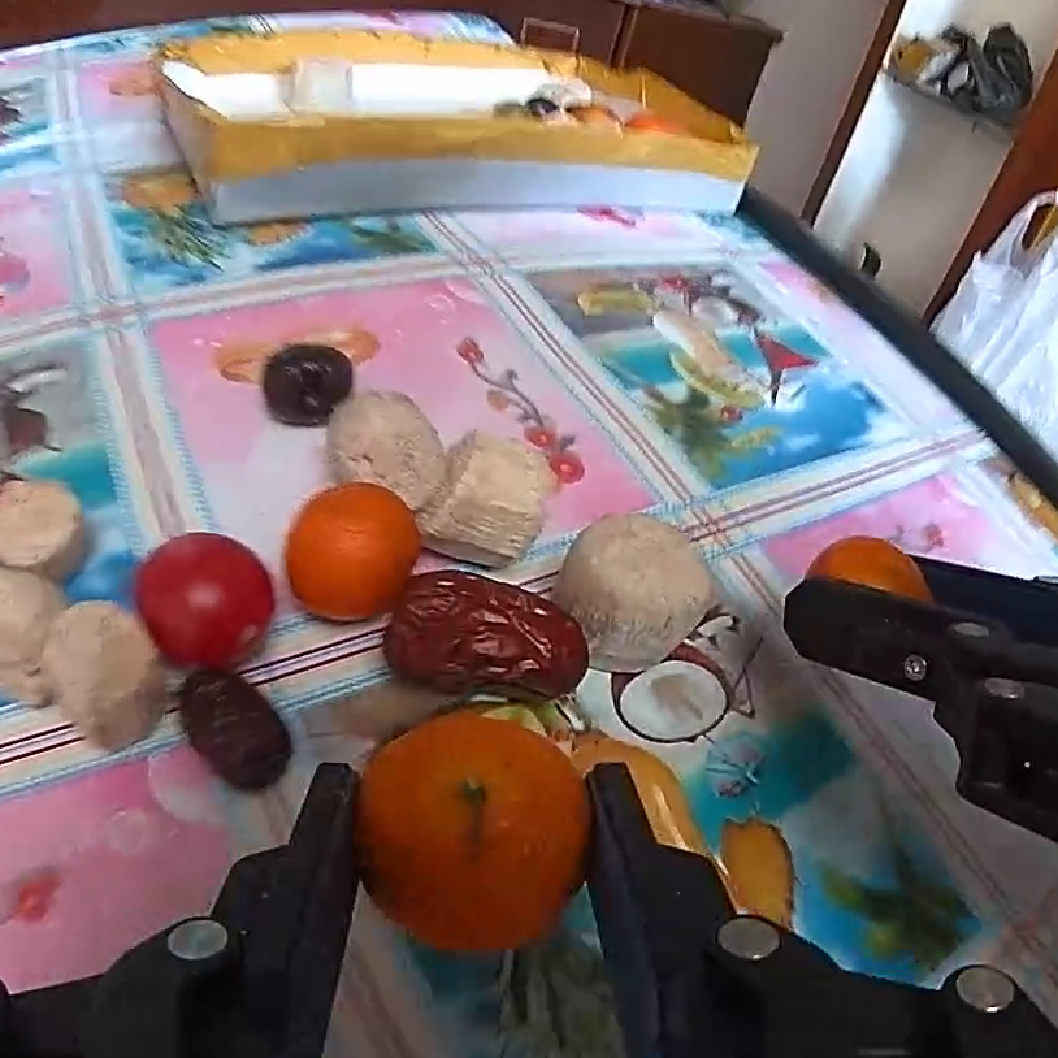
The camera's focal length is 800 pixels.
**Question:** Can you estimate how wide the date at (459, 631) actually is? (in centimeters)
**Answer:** 2.3

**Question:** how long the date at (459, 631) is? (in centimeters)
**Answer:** 4.3

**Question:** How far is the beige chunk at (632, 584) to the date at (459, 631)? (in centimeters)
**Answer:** 4.0

